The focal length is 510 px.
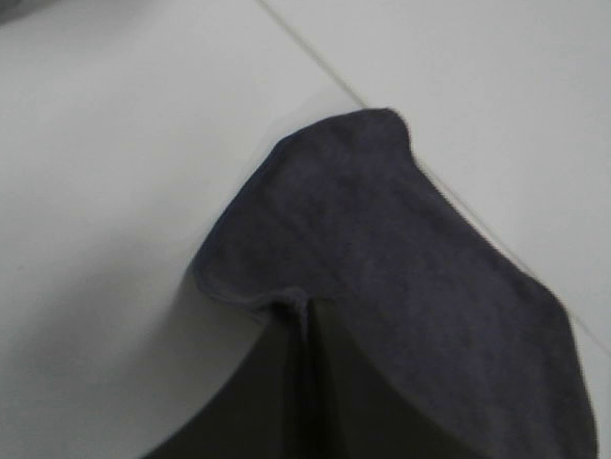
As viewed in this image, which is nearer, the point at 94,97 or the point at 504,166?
the point at 94,97

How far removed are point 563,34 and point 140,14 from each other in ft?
1.751

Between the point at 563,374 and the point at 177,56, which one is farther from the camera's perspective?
the point at 563,374

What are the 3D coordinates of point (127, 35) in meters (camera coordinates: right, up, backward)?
(-0.089, 0.097, -0.252)

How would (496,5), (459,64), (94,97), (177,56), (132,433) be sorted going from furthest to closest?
(496,5) → (459,64) → (177,56) → (94,97) → (132,433)

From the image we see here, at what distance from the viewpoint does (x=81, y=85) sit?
0.763ft

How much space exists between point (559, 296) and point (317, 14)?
31.2 cm

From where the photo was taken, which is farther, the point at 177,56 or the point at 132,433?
the point at 177,56

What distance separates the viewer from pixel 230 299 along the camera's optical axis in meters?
0.250

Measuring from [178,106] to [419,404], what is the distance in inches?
8.54

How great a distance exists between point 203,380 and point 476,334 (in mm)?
202

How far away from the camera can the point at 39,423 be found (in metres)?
0.194

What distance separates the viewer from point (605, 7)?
72.5 cm

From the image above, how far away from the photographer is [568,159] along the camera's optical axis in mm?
530

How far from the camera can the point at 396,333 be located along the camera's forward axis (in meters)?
0.310

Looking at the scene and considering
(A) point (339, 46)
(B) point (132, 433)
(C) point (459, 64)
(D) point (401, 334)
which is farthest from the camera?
(C) point (459, 64)

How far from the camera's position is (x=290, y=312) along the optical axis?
110 millimetres

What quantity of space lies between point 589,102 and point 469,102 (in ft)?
0.833

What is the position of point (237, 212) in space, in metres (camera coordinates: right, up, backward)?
(-0.036, 0.009, -0.266)

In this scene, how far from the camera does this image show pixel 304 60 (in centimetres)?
32.6

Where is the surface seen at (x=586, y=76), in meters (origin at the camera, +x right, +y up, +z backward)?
(0.336, 0.183, -0.613)

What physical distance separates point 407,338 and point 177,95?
19.3cm

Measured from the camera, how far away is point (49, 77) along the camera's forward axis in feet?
0.737
